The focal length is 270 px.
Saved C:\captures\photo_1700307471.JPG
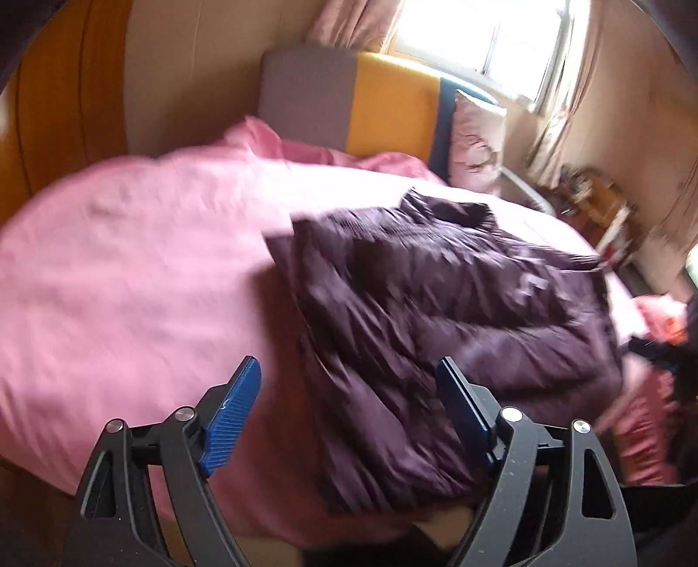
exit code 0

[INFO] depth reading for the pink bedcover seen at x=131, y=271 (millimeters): 239
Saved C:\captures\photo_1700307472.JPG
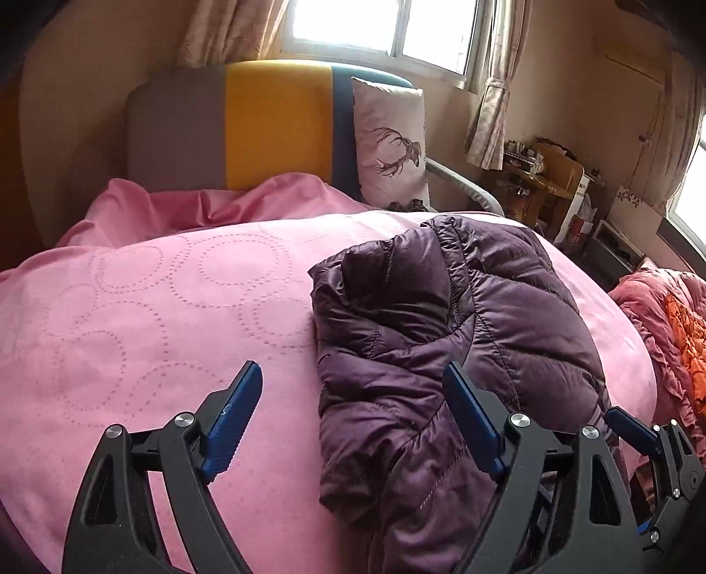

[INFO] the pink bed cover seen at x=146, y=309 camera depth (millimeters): 228
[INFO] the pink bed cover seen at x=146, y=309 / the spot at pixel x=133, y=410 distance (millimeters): 117
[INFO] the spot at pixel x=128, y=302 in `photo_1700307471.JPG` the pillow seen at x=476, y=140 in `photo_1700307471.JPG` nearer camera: spot at pixel x=128, y=302 in `photo_1700307471.JPG`
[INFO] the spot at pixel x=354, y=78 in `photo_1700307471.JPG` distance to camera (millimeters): 808
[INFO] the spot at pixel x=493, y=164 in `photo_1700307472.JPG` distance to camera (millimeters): 1303
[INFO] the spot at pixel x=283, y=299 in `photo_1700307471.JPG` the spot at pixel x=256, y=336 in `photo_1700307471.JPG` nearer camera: spot at pixel x=256, y=336 in `photo_1700307471.JPG`
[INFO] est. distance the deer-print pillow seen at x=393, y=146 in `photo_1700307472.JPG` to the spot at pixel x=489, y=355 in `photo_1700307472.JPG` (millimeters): 889
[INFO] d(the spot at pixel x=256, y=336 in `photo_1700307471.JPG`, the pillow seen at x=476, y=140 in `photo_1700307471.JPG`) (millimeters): 1160
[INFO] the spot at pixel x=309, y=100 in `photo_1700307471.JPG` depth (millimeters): 830
